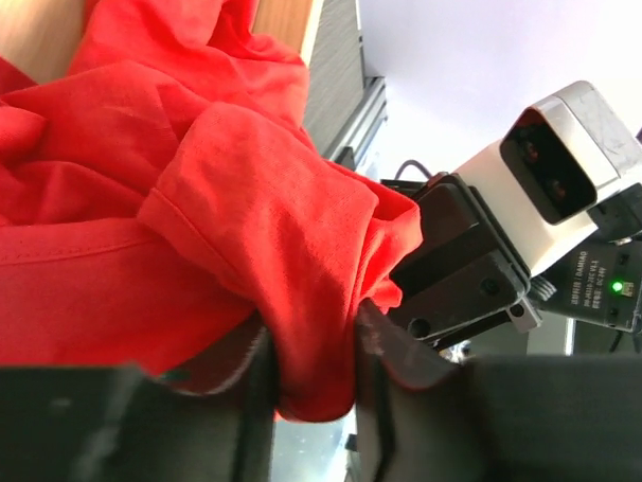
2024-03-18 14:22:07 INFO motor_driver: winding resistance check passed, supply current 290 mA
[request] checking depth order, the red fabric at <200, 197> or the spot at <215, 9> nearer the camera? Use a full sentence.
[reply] Depth-wise, of the red fabric at <200, 197> and the spot at <215, 9>, the nearer is the red fabric at <200, 197>.
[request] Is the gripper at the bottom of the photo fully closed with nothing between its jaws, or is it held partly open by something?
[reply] It is held partly open by the material pinched between its jaws.
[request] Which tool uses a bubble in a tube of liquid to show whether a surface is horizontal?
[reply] A spirit level uses a bubble in liquid to show whether a surface is horizontal.
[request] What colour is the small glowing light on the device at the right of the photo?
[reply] Green
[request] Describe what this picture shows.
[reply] Dark gripper jaws pinch a bunched-up piece of red cloth over a wooden surface, with black and white robotic equipment on the right.
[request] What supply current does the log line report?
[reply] The log line reports a supply current of 290 mA.
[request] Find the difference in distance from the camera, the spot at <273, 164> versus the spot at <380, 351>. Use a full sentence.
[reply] The spot at <273, 164> is more remote from the camera than the spot at <380, 351> by 1.5 in.
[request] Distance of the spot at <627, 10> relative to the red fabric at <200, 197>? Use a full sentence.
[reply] The distance separating the red fabric at <200, 197> and the spot at <627, 10> is roughly 26.4 in.
